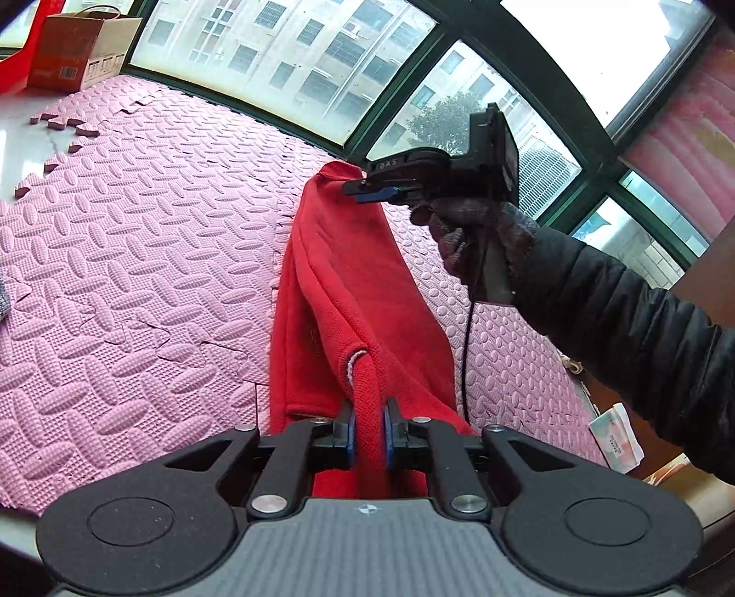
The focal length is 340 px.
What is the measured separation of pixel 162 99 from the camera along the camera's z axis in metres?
0.422

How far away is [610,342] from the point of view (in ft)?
0.792

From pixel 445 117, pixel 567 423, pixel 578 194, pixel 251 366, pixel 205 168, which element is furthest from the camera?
pixel 578 194

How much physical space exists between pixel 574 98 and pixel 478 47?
288 millimetres

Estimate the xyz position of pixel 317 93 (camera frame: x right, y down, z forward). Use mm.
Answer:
(-114, -502, 615)

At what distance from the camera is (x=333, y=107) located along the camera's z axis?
0.645 m

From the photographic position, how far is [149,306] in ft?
0.659

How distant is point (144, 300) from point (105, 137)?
0.289 metres

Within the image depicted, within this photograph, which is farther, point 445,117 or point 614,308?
point 445,117

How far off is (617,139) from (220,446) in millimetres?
1144

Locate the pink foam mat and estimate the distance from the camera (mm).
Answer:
(138,229), 237 mm

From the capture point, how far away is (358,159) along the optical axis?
709mm

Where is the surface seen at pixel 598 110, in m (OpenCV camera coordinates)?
(0.652, -0.607, 0.664)

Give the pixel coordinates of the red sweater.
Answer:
[340,294]

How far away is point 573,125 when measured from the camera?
672 mm

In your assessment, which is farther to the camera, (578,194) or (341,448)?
(578,194)

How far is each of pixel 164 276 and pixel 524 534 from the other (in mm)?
266

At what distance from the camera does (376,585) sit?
1.59 inches

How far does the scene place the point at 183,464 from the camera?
0.234 feet
